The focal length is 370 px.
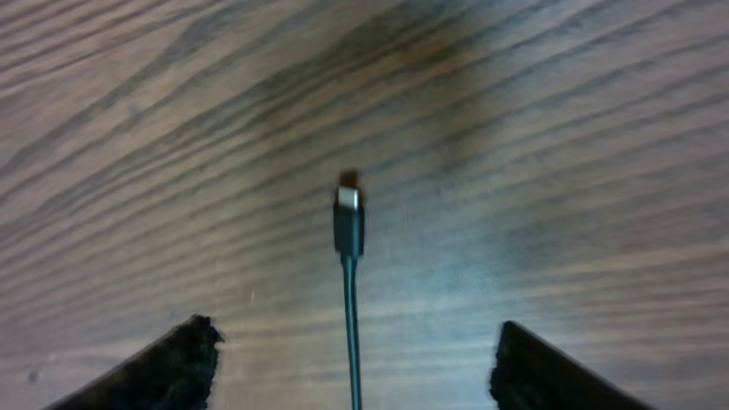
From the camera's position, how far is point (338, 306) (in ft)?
0.522

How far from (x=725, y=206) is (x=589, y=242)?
0.135 ft

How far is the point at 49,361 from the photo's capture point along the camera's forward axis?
0.660 ft

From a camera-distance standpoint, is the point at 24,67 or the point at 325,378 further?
the point at 325,378

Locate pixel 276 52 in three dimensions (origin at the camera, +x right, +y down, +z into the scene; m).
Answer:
(-0.027, -0.048, 0.118)

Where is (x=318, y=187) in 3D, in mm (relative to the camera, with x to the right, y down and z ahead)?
(-16, -6, 137)

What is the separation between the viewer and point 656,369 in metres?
0.152

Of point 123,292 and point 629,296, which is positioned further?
point 123,292

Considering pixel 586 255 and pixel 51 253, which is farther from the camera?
pixel 51 253

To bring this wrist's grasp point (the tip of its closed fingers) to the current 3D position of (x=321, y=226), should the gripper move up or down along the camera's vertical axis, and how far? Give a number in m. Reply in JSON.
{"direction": "up", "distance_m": 0.026}

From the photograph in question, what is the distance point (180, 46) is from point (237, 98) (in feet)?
0.079

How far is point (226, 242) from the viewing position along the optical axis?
15.2 cm

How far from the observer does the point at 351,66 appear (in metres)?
0.117

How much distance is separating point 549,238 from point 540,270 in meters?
0.014

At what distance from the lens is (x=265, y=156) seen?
0.134 m

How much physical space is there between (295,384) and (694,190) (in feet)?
0.596

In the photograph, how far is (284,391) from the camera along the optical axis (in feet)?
0.613

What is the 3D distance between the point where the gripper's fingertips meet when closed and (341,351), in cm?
8.3

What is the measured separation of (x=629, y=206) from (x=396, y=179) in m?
0.079

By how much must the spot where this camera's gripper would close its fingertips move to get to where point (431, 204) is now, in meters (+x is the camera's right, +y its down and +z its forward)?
(0.025, -0.034, 0.039)

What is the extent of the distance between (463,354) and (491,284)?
40 millimetres

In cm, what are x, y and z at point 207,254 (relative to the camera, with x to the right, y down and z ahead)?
(-6.5, 2.2, 15.6)

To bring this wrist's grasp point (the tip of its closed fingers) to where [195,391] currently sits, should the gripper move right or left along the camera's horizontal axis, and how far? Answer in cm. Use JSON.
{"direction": "left", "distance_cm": 3.7}

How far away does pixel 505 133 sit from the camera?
0.120m

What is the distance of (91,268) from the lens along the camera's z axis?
16.8 cm
